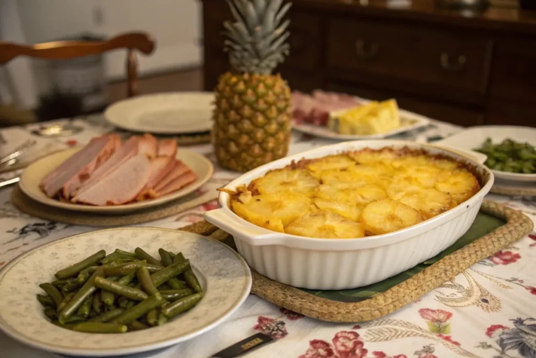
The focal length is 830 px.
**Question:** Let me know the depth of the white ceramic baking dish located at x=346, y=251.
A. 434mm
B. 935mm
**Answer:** B.

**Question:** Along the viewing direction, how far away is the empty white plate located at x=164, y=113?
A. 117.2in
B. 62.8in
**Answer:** B.

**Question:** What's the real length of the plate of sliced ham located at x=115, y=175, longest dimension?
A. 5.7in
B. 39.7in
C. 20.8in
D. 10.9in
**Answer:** D.

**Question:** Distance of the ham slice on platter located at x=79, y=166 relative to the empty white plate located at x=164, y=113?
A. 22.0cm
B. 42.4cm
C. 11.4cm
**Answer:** B.

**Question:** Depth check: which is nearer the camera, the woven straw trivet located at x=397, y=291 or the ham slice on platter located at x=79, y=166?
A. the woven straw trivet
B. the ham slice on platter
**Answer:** A.

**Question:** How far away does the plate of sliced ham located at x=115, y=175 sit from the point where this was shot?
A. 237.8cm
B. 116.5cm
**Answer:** B.

